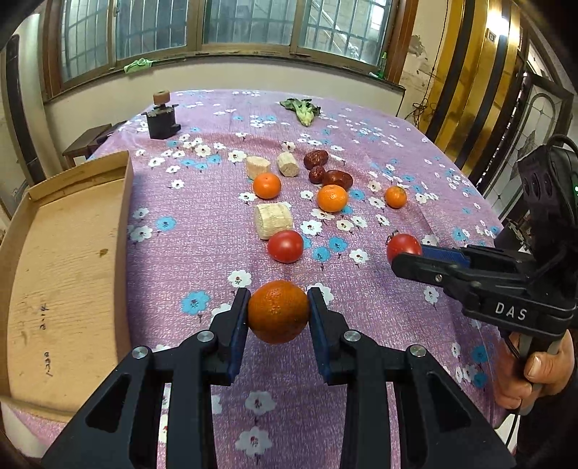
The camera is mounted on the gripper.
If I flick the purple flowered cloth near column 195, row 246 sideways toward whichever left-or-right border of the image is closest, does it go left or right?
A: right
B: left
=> B: left
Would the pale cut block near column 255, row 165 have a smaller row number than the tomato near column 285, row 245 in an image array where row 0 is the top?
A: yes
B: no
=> A: yes
